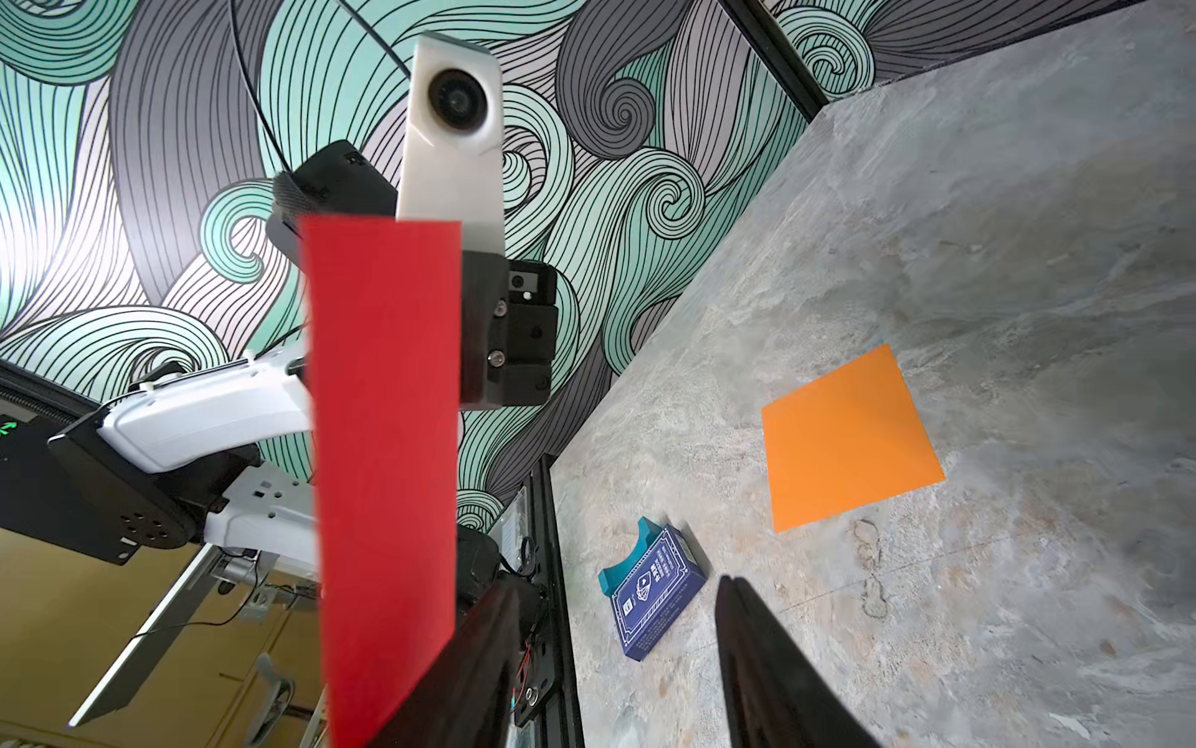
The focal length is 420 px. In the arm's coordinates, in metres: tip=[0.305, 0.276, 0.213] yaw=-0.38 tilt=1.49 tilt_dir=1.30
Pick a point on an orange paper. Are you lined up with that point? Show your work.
Orange paper: pixel (849, 447)
Going straight down, the gripper lands: below the picture
Gap right in the picture ≈ 0.020 m
Gap up in the picture ≈ 0.173 m
Picture right, in the arm's axes = (cos(yaw), sin(yaw)) = (cos(-0.38), sin(-0.38)) = (0.929, -0.371)
Picture up, in the arm's axes = (-sin(yaw), cos(yaw)) = (0.371, 0.929)
Move = gap right × picture right + gap up × picture up = 0.020 × (0.929, -0.371) + 0.173 × (0.371, 0.929) = (0.083, 0.153) m
Target = tip + move = (0.305, 0.276) + (0.083, 0.153) = (0.388, 0.429) m
Length of the move = √(0.083² + 0.153²) = 0.174 m
Lined up (within 0.02 m)? 0.174 ≥ 0.02, so no
